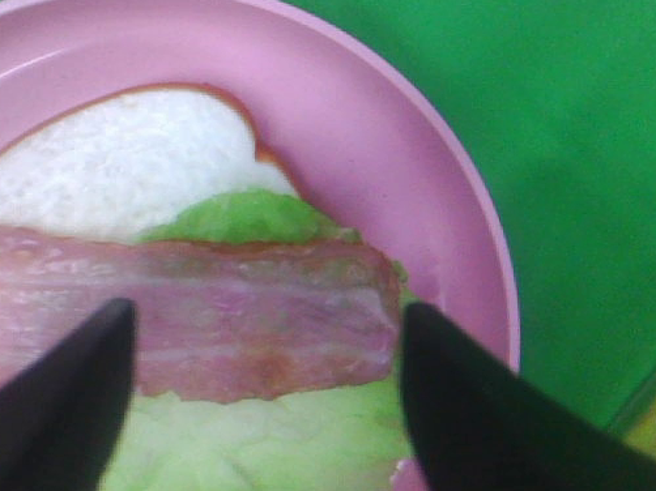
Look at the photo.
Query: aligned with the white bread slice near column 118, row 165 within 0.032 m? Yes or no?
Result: No.
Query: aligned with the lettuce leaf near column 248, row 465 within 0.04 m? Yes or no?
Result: No.
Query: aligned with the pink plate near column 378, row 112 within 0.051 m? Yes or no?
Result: Yes.
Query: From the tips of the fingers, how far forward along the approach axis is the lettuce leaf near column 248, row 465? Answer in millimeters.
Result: Around 43 mm forward.
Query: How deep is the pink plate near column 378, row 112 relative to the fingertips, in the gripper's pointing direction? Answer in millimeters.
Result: Approx. 83 mm.
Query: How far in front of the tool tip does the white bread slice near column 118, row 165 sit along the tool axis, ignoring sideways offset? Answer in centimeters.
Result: Around 7 cm to go.
